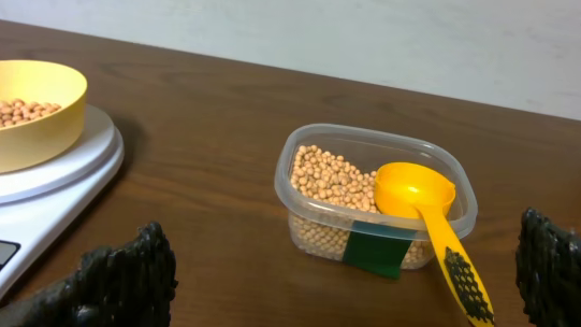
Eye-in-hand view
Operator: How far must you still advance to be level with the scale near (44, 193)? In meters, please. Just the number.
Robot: 0.149
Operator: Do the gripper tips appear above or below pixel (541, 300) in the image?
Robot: above
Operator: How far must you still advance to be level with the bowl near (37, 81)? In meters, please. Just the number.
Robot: 0.230
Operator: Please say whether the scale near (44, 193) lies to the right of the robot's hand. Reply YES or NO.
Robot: NO
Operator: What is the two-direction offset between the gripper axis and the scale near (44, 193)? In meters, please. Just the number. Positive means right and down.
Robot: (-0.226, 0.083)
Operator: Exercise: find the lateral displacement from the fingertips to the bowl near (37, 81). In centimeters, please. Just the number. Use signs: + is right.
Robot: -27.3
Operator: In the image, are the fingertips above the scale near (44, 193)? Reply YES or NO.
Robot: NO
